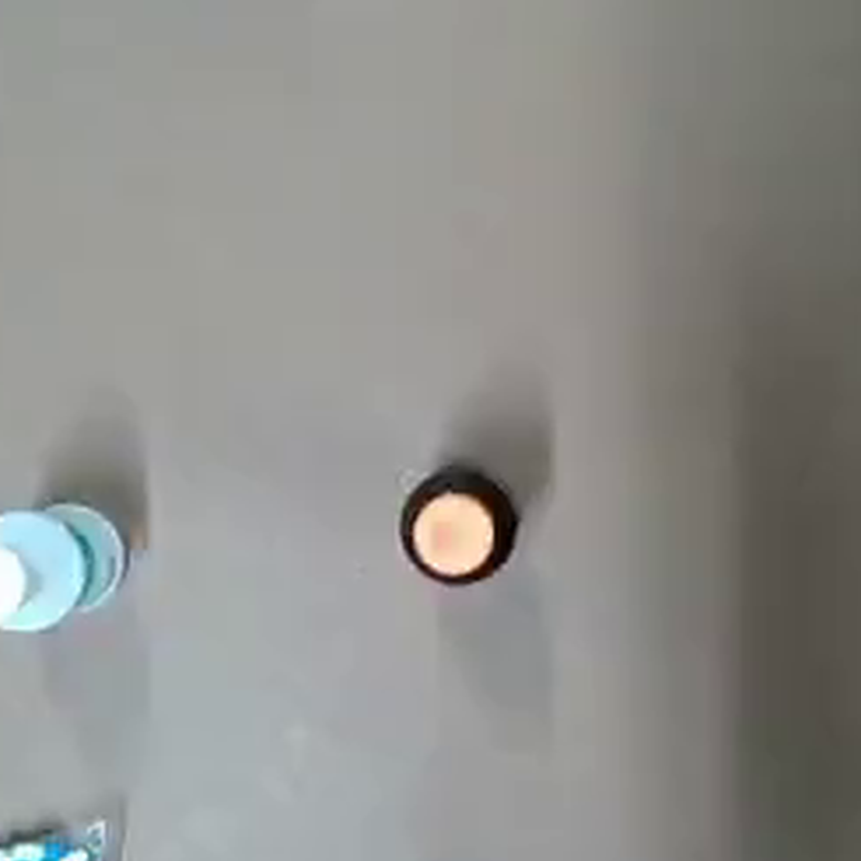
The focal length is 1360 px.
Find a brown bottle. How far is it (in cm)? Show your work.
Pixel: (456, 530)
Edges: (418, 484), (499, 566)
Size in pixels = sqrt((499 - 418)^2 + (566 - 484)^2) = 115 px
Physical size: about 4.4 cm
Depth = focal length * physical size / size in pixels = 1360 * 4.4 / 115 = 52.0 cm
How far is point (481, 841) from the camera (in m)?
0.599
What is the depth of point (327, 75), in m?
0.581
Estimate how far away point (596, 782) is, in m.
0.600
